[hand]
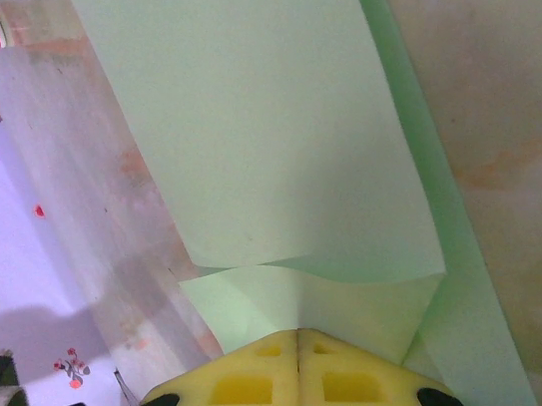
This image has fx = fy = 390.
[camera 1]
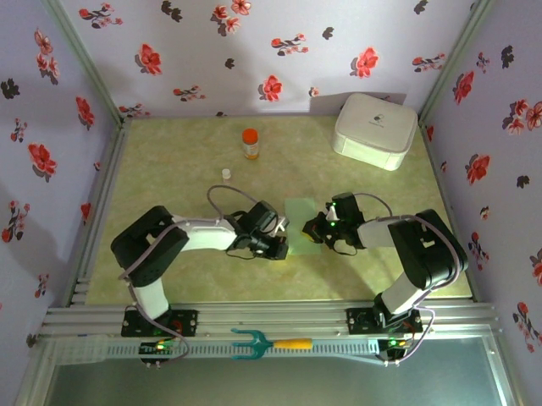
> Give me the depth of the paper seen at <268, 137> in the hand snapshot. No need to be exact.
7 cm
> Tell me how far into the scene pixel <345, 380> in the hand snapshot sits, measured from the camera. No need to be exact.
7 cm
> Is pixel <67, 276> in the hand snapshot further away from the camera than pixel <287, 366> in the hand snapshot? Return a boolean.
True
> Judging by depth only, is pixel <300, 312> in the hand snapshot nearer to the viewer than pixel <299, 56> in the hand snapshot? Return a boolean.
False
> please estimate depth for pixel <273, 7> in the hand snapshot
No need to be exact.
6 cm
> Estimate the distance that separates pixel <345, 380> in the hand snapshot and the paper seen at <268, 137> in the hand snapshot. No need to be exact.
5 cm
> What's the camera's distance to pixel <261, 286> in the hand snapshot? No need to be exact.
10 cm
